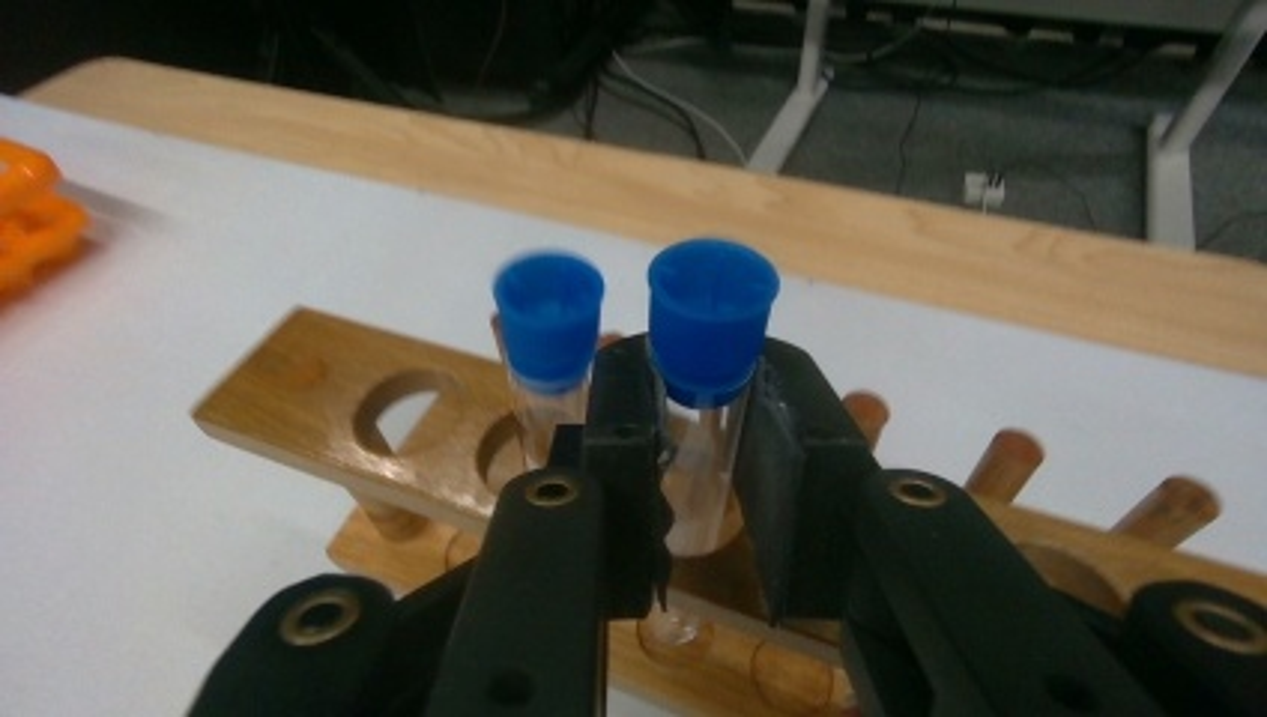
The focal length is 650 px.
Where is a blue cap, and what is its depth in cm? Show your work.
Location: (715, 279)
Opposite edges: (714, 240), (714, 404)
Size in the image = 404 - 240 = 164 px
True size ~ 1.9 cm
Depth = focal length * true size / size in the image = 650 * 1.9 / 164 = 7.5 cm
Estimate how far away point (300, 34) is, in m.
1.362
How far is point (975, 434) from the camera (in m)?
0.222
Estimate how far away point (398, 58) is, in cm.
143.4
